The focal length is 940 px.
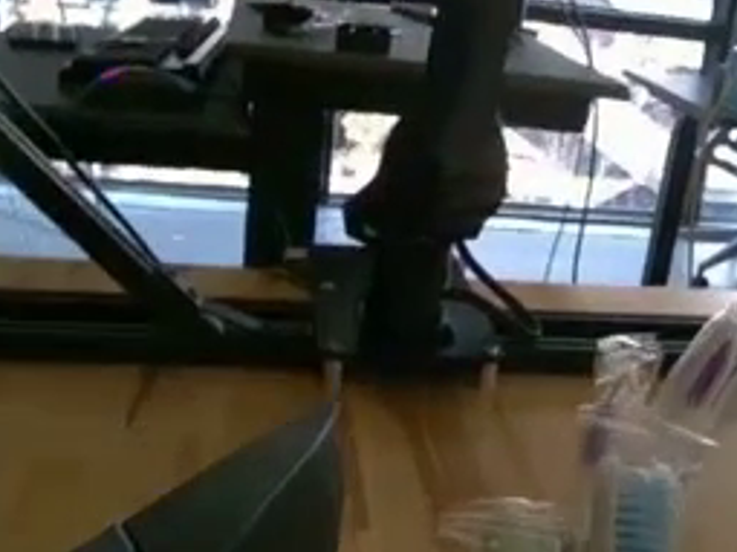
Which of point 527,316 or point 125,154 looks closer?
point 527,316

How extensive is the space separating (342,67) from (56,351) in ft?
1.582

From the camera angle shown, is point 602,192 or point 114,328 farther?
point 602,192

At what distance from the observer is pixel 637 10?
346.4cm

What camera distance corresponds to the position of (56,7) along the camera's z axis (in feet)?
11.505

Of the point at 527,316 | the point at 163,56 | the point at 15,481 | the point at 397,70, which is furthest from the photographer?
the point at 163,56

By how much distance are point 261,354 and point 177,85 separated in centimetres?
50.0

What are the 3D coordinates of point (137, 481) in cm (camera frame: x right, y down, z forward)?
(-11.7, 10.6, 50.1)

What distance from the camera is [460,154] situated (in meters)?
0.592

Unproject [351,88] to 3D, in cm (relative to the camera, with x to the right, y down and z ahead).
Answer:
(-1.5, -19.6, 98.7)

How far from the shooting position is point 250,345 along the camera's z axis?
62.6cm

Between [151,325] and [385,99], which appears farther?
[385,99]

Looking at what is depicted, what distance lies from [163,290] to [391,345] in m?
0.151

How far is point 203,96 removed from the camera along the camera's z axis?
1.070m

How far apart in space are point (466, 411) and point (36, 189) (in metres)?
0.291

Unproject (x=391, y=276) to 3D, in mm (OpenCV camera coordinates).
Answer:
(18, 0, 639)

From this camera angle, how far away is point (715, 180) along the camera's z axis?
320.0 centimetres

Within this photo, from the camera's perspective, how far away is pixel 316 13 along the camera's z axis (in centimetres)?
115.4

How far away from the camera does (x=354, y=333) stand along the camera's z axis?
0.641 meters

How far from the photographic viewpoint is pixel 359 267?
747mm

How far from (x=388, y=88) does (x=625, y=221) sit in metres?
2.378

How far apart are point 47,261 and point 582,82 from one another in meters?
0.616

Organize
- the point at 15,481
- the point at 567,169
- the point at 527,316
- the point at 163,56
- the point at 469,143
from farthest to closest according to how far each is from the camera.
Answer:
the point at 567,169 → the point at 163,56 → the point at 527,316 → the point at 469,143 → the point at 15,481
